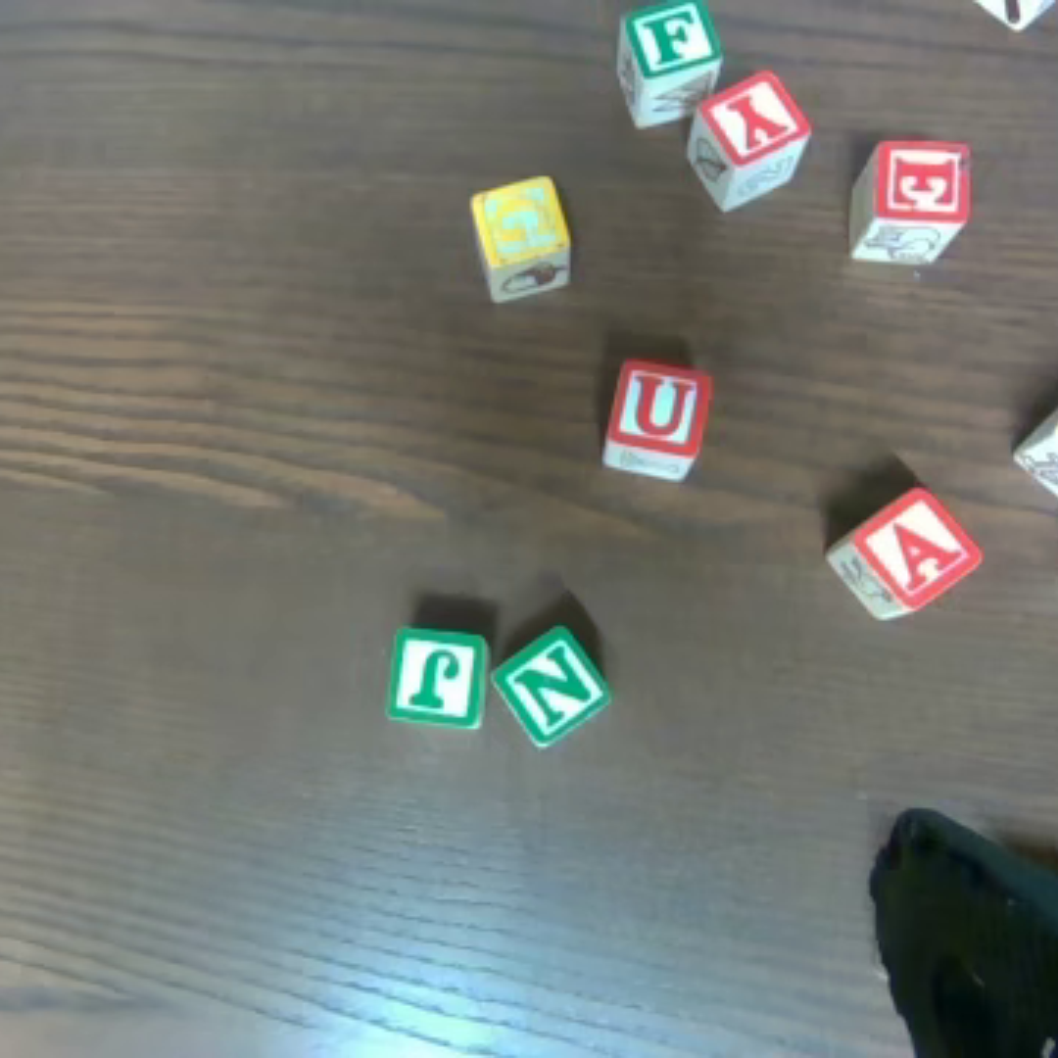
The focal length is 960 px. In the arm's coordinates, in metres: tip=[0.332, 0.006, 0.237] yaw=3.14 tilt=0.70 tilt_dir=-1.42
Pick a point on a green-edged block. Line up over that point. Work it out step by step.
Green-edged block: pixel (551, 686)
Where the gripper would land: (486, 790)
Error right in the image ≈ 0.022 m
Error up in the image ≈ 0.034 m
Image right, in the arm's axes = (cos(yaw), sin(yaw)) = (cos(3.14), sin(3.14)) = (-1.000, 0.002)
Image up, in the arm's axes = (-sin(yaw), cos(yaw)) = (-0.002, -1.000)
Move = error right · image right + error up · image up = 0.022 · (-1.000, 0.002) + 0.034 · (-0.002, -1.000) = (-0.022, -0.034) m
New position = tip + move = (0.332, 0.006) + (-0.022, -0.034) = (0.310, -0.028) m
Distance to move = √((-0.022)² + (-0.034)²) = 0.040 m
Already lined up (within 0.02 m)? 0.040 ≥ 0.02, so no
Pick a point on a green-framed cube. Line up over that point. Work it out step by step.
Green-framed cube: pixel (662, 86)
Where the gripper would land: (486, 790)
Error right in the image ≈ 0.070 m
Error up in the image ≈ 0.254 m
Image right, in the arm's axes = (cos(yaw), sin(yaw)) = (cos(3.14), sin(3.14)) = (-1.000, 0.002)
Image up, in the arm's axes = (-sin(yaw), cos(yaw)) = (-0.002, -1.000)
Move = error right · image right + error up · image up = 0.070 · (-1.000, 0.002) + 0.254 · (-0.002, -1.000) = (-0.071, -0.254) m
New position = tip + move = (0.332, 0.006) + (-0.071, -0.254) = (0.261, -0.248) m
Distance to move = √((-0.071)² + (-0.254)²) = 0.264 m
Already lined up (within 0.02 m)? 0.264 ≥ 0.02, so no
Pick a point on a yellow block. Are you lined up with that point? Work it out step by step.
Yellow block: pixel (518, 210)
Where the gripper would land: (486, 790)
Error right in the image ≈ 0.015 m
Error up in the image ≈ 0.203 m
Image right, in the arm's axes = (cos(yaw), sin(yaw)) = (cos(3.14), sin(3.14)) = (-1.000, 0.002)
Image up, in the arm's axes = (-sin(yaw), cos(yaw)) = (-0.002, -1.000)
Move = error right · image right + error up · image up = 0.015 · (-1.000, 0.002) + 0.203 · (-0.002, -1.000) = (-0.015, -0.203) m
New position = tip + move = (0.332, 0.006) + (-0.015, -0.203) = (0.317, -0.197) m
Distance to move = √((-0.015)² + (-0.203)²) = 0.204 m
Lined up (within 0.02 m)? 0.204 ≥ 0.02, so no
